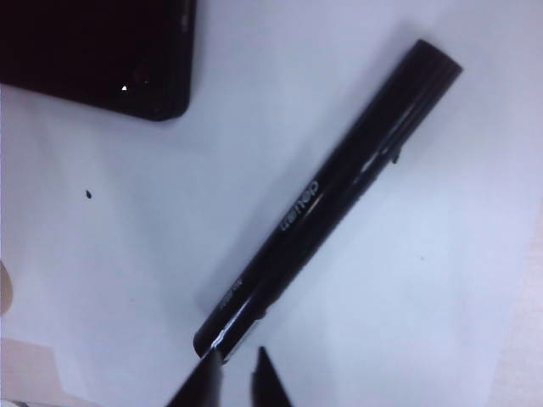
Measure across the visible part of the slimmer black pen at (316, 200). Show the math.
Real size: about 1.6 cm
Opposite edges: (302, 190), (340, 218)
Size in the image = sqrt((340 - 302)^2 + (218 - 190)^2) = 47 px
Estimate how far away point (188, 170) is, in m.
0.152
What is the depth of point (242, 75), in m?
0.133
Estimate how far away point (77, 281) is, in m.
0.193
